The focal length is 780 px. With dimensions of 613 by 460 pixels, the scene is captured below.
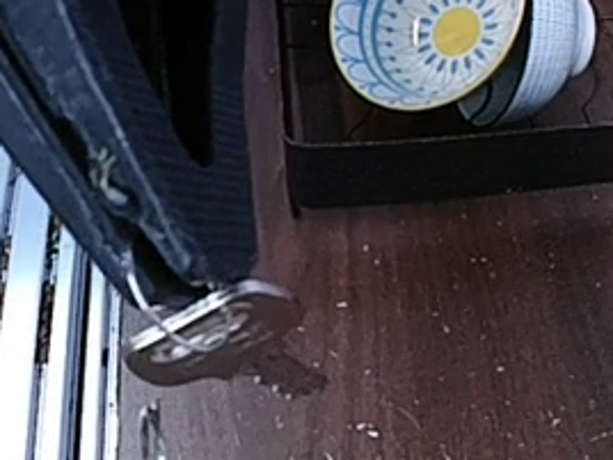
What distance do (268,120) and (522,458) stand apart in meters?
0.240

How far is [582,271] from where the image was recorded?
16.08 inches

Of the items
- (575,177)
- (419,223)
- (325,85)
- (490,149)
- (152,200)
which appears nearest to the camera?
(152,200)

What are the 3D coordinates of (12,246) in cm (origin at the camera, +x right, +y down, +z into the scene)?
(-16.7, 1.2, 42.3)

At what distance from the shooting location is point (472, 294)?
405 millimetres

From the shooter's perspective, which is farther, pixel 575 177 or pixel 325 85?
pixel 325 85

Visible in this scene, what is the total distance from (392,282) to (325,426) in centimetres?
8.5

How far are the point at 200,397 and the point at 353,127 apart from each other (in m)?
0.177

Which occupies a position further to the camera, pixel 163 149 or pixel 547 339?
pixel 547 339

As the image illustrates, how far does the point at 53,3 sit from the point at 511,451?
1.095 ft

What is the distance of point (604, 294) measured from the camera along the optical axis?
15.79 inches

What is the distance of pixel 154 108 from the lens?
96 millimetres

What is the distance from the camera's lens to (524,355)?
1.270 ft

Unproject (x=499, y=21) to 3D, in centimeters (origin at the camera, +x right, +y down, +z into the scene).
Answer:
(11.3, -11.4, 42.5)

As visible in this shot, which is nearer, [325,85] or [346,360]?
[346,360]

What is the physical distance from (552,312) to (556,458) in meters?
0.078

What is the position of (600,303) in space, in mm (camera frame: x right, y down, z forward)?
(158, 42, 399)

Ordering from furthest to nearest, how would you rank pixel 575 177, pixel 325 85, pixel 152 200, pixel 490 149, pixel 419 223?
pixel 325 85 > pixel 419 223 > pixel 575 177 > pixel 490 149 > pixel 152 200

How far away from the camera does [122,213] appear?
0.092 metres

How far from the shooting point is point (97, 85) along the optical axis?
90 millimetres

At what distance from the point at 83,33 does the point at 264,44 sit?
1.340 feet

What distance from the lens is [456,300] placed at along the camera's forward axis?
40.3 centimetres

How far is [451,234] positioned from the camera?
1.386 ft
